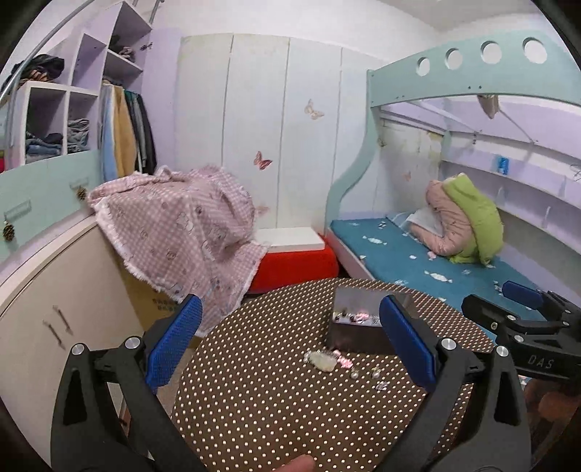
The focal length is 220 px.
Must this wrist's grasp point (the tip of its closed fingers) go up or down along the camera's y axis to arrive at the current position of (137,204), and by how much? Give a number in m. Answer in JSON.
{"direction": "up", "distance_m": 0.146}

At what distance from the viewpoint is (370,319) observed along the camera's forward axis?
1.251ft

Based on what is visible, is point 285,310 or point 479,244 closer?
point 285,310

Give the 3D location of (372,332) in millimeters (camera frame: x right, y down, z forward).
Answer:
(120, 145, 290)

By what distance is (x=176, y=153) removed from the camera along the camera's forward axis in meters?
1.30

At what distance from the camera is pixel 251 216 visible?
4.247 ft

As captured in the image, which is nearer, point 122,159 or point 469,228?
point 122,159

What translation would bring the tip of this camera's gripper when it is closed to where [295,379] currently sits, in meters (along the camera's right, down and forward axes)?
(0.006, 0.172, 0.138)

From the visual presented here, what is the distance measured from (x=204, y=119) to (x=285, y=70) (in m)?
0.65

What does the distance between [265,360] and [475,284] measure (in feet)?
4.04

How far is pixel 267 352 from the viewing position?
1.029 feet

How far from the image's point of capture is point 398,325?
0.09 meters

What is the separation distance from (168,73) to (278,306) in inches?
60.86

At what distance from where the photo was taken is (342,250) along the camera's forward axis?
1.43m

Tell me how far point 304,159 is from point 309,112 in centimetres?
34.5

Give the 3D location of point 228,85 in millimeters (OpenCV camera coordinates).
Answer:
(-415, -988, 1201)

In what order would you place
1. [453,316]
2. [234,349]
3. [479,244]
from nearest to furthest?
1. [234,349]
2. [453,316]
3. [479,244]

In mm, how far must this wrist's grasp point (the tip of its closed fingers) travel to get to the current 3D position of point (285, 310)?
302

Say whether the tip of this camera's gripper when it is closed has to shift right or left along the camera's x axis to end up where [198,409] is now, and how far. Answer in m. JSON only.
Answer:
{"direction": "left", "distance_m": 0.120}

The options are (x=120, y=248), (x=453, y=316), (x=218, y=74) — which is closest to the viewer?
(x=453, y=316)

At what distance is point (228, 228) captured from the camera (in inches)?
41.35

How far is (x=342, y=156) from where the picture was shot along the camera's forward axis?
1.54m

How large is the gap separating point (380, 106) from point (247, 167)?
1.10 m

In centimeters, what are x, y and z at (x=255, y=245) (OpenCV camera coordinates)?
(-21.7, 7.4, 135.3)

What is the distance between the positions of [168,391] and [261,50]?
2092 millimetres

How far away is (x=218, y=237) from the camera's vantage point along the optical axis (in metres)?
0.98

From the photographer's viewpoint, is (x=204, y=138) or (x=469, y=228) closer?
(x=469, y=228)
